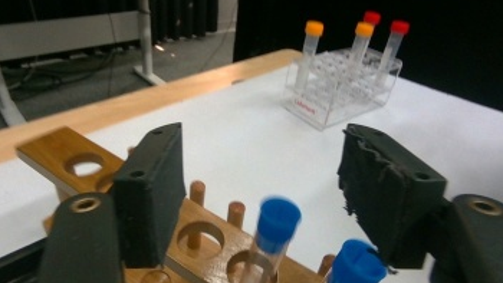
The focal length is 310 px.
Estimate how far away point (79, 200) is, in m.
0.068
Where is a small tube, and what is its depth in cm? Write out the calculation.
Position in the image: (279, 211)
Edge pixels: (253, 241), (283, 254)
Size in pixels = √((283 - 253)² + (254 - 241)²) = 33 px
Real size ≈ 1.3 cm
Distance = focal length × real size / size in pixels = 310 × 1.3 / 33 = 12.2 cm
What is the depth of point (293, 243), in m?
0.260
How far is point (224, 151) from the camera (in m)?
0.356
